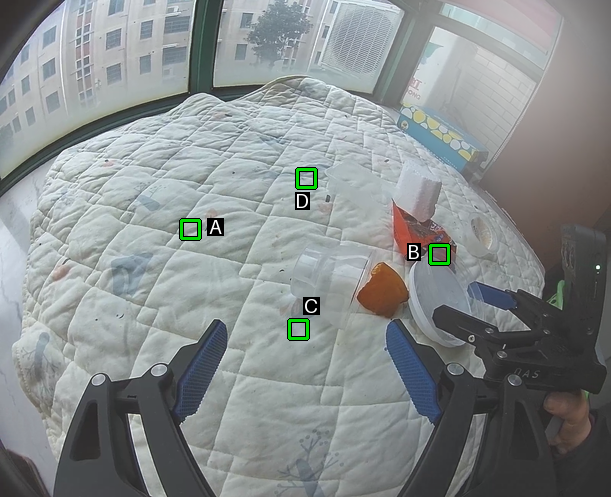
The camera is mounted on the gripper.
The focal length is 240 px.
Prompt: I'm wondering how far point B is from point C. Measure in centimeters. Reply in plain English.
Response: About 16.7 cm.

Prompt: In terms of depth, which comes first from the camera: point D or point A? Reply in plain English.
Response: Point A is the nearer one.

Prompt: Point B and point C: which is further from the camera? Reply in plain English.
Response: Point B is the more distant one.

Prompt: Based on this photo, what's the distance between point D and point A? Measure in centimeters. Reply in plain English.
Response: About 15.7 cm.

